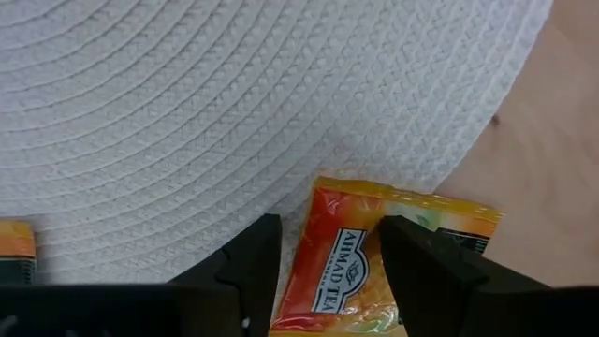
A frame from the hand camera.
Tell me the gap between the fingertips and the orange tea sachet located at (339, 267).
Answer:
17 mm
